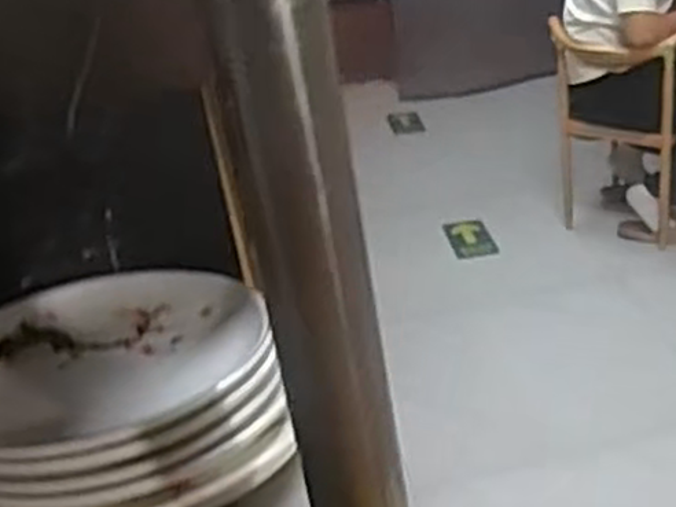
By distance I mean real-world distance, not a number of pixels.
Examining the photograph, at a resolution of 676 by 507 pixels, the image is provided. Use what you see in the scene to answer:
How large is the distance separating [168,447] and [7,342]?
0.153m

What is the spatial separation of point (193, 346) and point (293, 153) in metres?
0.267

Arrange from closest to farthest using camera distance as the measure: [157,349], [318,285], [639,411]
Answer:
[318,285], [157,349], [639,411]

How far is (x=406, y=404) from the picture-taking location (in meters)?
2.209

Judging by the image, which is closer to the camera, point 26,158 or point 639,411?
point 26,158

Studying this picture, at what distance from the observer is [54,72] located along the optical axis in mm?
597

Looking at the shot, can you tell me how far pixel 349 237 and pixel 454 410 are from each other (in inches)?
72.42

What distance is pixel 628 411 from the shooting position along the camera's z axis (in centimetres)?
196.8

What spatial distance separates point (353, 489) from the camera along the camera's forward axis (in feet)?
1.262

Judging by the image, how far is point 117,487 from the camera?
48.3 cm

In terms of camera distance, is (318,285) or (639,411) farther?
(639,411)

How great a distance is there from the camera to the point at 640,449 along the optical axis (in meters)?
1.934

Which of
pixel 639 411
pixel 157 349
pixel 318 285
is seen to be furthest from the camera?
pixel 639 411

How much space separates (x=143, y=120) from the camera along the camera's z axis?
0.614 metres

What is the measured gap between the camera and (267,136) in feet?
1.076

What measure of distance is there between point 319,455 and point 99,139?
0.298 metres

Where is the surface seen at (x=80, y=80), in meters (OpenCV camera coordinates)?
(-0.132, -0.091, 0.601)

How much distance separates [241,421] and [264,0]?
9.92 inches

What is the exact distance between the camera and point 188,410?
1.630 feet

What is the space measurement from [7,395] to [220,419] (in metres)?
0.118

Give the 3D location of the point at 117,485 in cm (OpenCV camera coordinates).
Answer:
(-9.5, 10.6, 48.2)

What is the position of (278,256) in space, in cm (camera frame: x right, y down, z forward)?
(-1.8, 0.2, 34.7)
